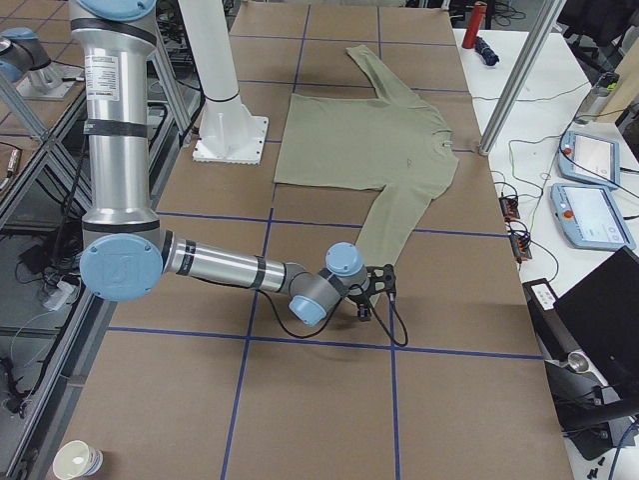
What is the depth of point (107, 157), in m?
0.565
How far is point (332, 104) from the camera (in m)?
1.627
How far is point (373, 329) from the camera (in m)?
1.037
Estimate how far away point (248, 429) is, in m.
0.893
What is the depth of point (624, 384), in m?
0.873
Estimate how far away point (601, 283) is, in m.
0.841
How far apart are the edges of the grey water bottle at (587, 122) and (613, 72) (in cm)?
21.2
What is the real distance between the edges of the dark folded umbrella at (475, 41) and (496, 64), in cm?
19.5
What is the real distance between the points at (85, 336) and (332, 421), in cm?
156.2
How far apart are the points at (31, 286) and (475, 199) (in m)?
2.165
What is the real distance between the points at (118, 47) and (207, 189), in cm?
81.3
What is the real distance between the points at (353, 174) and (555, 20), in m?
0.729
